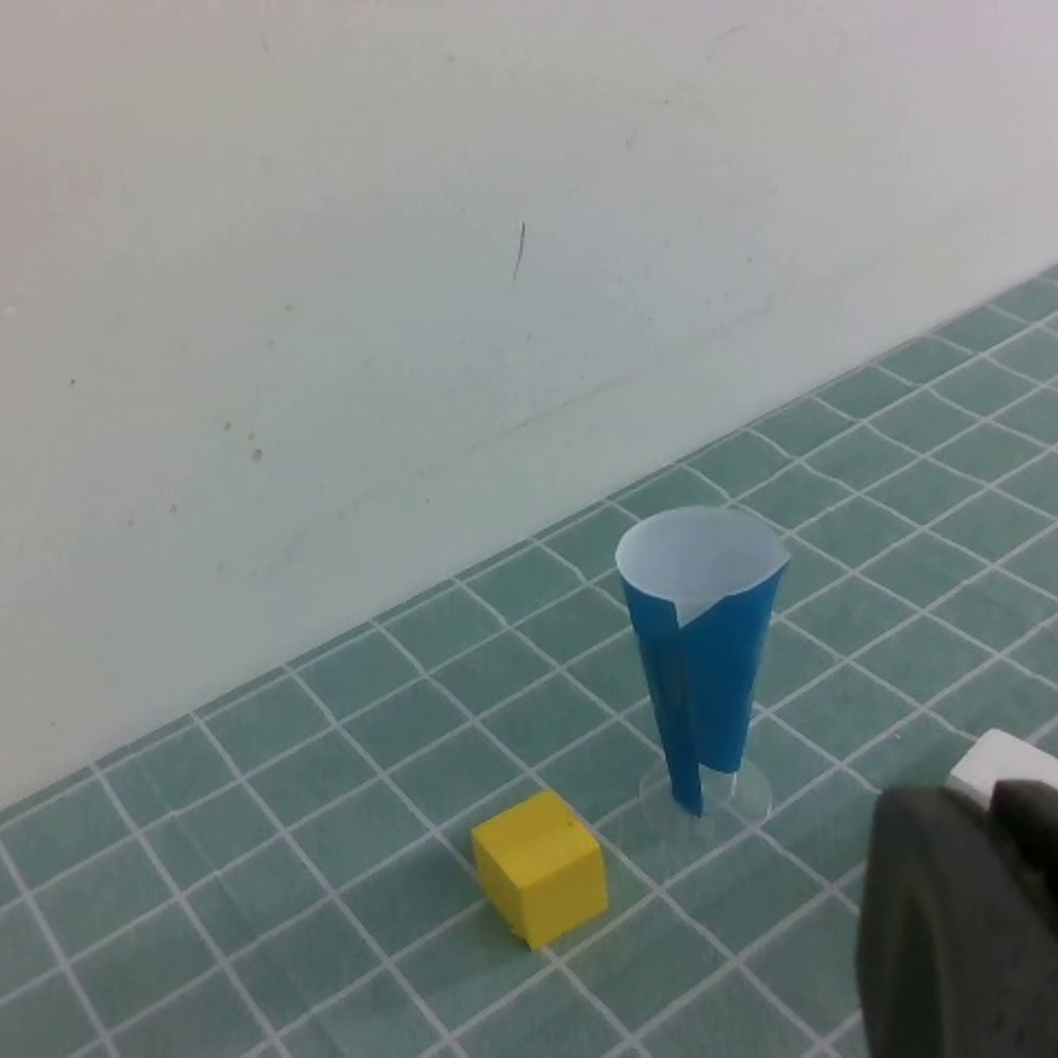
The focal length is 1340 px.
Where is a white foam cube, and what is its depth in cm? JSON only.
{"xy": [997, 759], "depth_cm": 51.8}
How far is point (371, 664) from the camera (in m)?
0.659
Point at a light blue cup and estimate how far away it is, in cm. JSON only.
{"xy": [699, 567], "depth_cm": 48.8}
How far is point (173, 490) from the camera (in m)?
0.591
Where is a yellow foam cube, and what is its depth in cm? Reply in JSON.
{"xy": [536, 858], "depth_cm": 49.5}
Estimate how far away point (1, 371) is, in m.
0.520
